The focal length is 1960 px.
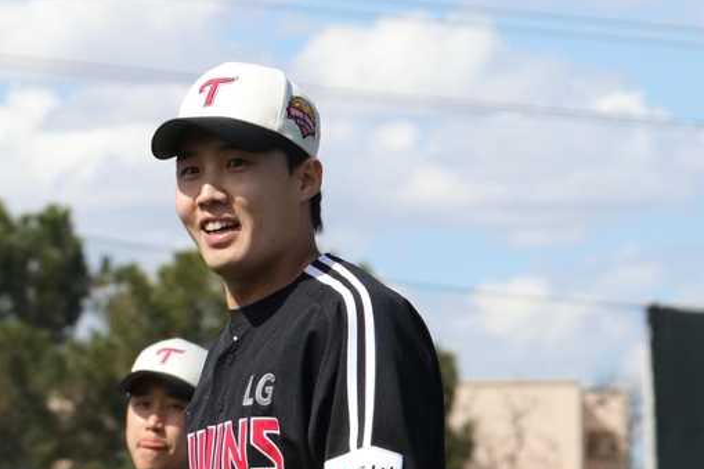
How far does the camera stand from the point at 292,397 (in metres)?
4.04

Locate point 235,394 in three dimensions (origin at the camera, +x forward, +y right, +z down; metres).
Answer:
(4.20, -0.25, 0.34)

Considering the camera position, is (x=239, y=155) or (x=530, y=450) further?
(x=530, y=450)

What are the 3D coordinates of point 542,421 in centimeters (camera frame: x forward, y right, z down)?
(7401, 709, 697)

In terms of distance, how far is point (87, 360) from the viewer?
28.1 m

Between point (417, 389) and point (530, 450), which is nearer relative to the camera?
point (417, 389)

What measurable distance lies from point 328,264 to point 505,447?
65.3 meters

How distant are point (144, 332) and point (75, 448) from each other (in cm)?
194

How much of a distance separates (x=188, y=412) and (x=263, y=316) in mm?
354

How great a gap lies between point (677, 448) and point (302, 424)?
674 cm

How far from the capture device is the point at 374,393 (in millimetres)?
3886

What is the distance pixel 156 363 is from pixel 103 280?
891 inches

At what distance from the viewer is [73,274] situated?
29.5m

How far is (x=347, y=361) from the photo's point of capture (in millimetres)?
3955

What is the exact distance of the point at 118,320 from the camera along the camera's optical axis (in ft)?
93.2

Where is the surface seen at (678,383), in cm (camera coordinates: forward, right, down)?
(1054, 171, 79)

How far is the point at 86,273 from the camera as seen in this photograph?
29.5 metres

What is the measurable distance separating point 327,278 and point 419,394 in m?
0.39

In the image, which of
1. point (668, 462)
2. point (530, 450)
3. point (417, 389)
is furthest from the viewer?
point (530, 450)

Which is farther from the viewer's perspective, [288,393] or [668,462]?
[668,462]

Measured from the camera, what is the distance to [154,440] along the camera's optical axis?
6899 mm

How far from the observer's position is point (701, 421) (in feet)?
34.5

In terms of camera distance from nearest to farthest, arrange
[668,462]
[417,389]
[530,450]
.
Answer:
[417,389] → [668,462] → [530,450]
